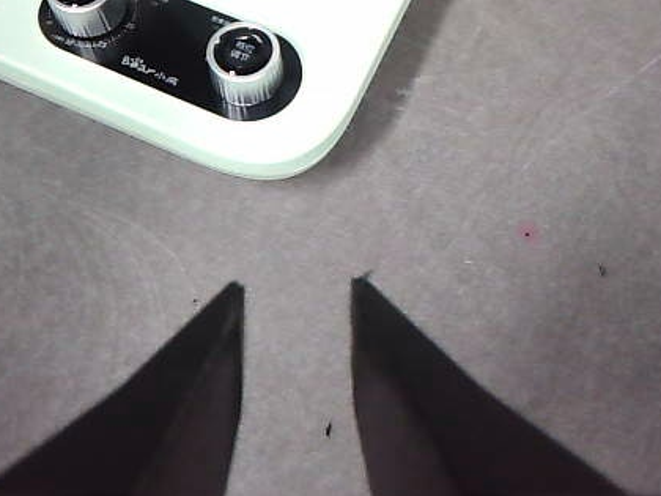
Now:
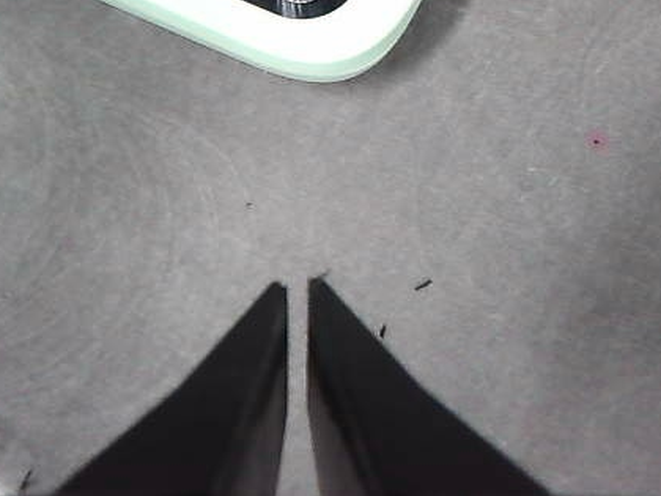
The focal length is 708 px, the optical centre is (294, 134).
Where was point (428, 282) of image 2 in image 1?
hidden
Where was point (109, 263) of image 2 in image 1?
[52, 366]
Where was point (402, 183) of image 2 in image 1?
[345, 277]
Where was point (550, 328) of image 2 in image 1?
hidden
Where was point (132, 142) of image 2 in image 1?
[79, 240]
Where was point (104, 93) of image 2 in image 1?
[52, 191]
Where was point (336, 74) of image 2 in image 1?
[280, 173]
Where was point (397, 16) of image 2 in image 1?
[337, 118]
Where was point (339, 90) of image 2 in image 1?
[284, 186]
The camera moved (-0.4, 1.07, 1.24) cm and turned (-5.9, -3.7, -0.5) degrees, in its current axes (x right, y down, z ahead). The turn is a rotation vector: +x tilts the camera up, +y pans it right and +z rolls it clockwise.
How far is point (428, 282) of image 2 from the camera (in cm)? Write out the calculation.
In image 1: hidden, so can't triangulate
Estimated depth ≈ 31.3 cm
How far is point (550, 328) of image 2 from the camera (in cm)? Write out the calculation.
In image 1: hidden, so can't triangulate
Estimated depth ≈ 30.2 cm
